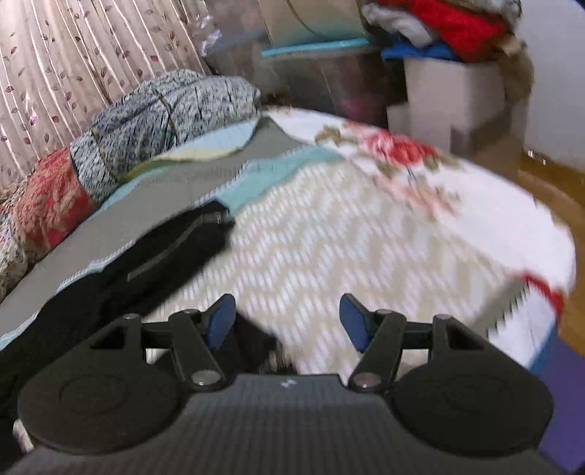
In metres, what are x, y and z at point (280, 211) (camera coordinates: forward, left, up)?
(0.300, 0.005, 0.023)

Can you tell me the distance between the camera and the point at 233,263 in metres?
0.269

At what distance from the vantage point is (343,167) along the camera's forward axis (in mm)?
322

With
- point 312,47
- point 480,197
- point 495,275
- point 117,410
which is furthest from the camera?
point 312,47

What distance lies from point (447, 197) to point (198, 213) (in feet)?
0.982

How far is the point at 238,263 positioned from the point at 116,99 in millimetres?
1182

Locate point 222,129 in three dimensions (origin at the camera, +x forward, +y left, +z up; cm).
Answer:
(54.5, 13.3, 22.3)

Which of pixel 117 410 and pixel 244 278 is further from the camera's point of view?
pixel 244 278

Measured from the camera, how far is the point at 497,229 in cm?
19.5

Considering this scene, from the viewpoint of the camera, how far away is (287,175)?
34.4 centimetres

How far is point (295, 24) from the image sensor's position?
1.469ft

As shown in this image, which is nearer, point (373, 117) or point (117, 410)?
point (117, 410)

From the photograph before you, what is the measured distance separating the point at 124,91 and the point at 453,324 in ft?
4.460

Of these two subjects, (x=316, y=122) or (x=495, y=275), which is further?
(x=316, y=122)

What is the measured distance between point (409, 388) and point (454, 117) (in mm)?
399

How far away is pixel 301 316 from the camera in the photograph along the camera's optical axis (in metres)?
0.201

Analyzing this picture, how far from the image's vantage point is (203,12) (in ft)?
2.907

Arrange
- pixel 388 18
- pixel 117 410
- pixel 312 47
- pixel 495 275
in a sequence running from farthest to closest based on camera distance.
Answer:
1. pixel 312 47
2. pixel 388 18
3. pixel 495 275
4. pixel 117 410

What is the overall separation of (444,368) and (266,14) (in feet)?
2.281

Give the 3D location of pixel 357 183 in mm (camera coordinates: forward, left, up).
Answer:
(293, -81, 55)

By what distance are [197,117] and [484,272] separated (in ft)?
2.033

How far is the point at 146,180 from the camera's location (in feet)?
1.764

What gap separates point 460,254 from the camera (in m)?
0.189
